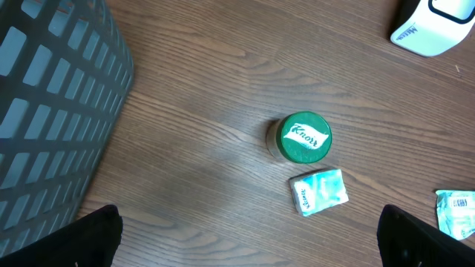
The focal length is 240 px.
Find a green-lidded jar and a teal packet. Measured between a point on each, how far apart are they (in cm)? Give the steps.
Green-lidded jar: at (299, 138), depth ≈ 29.4 cm
Teal packet: at (319, 190), depth ≈ 35.0 cm
Offset in the image plane ≈ 8.8 cm
Depth offset = 35.0 - 29.4 = 5.6 cm
Straight-line distance = sqrt(offset in the image plane^2 + depth offset^2) = sqrt(8.8^2 + 5.6^2) = 10.4 cm
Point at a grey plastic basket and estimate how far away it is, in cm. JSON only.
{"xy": [67, 64], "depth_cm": 17.9}
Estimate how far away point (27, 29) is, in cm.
13.6
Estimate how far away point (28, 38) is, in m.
0.14
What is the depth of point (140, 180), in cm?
35.5
